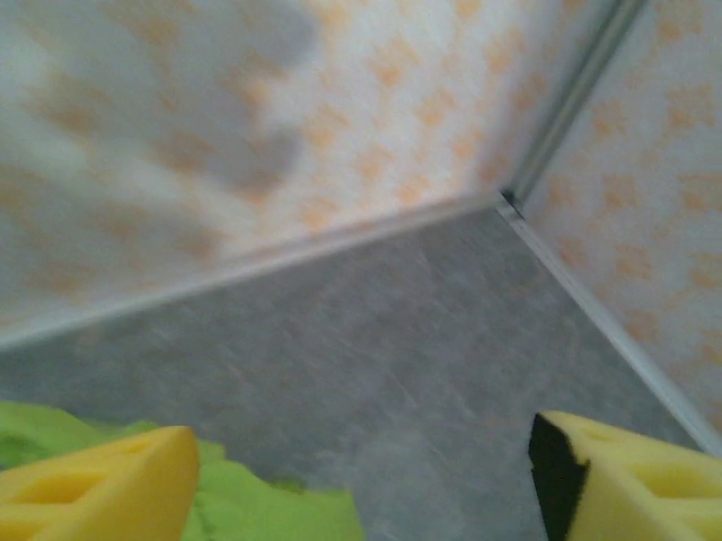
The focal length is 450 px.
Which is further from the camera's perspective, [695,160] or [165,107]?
[695,160]

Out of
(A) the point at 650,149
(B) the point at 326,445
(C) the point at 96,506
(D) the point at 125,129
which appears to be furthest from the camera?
(A) the point at 650,149

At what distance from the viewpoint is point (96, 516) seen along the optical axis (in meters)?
0.06

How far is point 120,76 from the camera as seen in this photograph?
0.34 metres

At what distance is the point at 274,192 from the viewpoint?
499mm

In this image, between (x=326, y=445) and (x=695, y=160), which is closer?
(x=326, y=445)

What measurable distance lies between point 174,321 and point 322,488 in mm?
233

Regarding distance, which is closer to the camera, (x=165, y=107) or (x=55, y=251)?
(x=165, y=107)

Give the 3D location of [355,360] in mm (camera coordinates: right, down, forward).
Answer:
(0, 96, 483)

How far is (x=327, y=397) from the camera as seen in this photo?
0.45 meters

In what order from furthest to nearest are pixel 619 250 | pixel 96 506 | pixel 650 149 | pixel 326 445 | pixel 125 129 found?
pixel 619 250, pixel 650 149, pixel 326 445, pixel 125 129, pixel 96 506

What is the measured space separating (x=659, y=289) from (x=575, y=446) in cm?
60.2

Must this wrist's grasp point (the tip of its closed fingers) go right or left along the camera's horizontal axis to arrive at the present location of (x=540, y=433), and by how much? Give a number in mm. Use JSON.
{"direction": "right", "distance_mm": 36}

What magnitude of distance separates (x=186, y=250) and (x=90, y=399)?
0.18 m

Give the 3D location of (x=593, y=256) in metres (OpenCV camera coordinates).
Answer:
(0.346, -0.022, 0.640)

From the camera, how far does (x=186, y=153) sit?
412mm

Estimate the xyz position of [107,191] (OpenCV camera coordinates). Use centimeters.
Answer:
(-22.7, -7.4, 40.3)

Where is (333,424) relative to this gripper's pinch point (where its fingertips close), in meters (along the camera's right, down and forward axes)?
(-0.023, 0.116, 0.344)

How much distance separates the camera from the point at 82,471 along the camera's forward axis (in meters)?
0.07

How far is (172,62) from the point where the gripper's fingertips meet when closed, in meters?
0.35

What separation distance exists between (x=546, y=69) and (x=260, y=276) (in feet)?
1.43

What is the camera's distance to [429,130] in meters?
0.54

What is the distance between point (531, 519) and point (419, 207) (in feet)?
1.33

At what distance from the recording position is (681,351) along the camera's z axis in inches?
21.99

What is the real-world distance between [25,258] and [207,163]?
0.19 meters

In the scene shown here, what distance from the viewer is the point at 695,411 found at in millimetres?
528

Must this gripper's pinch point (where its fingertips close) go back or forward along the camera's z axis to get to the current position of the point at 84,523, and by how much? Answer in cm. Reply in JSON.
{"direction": "back", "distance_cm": 3.4}
